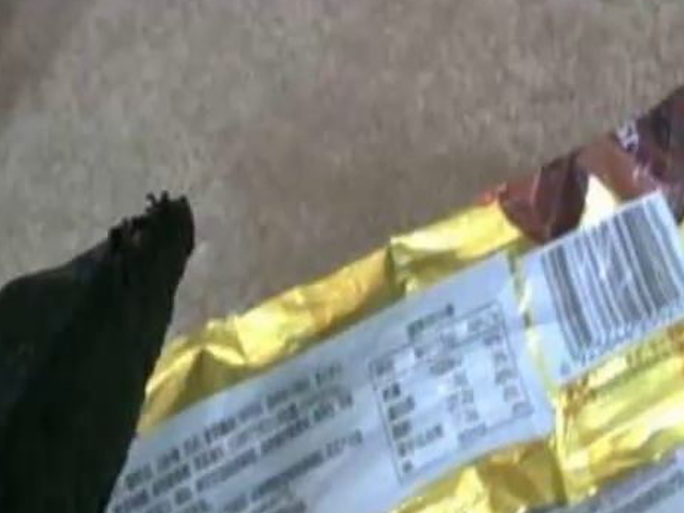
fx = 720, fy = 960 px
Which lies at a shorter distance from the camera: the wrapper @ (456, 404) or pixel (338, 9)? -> The nearer one is the wrapper @ (456, 404).
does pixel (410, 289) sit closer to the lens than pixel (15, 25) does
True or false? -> True.
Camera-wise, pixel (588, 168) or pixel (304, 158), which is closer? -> Pixel (588, 168) sits closer.
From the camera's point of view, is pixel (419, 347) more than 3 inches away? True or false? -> True.
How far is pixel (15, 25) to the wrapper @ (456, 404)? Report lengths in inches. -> Looks like 7.3 inches.
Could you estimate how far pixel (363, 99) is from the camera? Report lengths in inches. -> 8.4 inches or so.
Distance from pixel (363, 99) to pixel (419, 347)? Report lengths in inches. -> I get 2.8 inches.
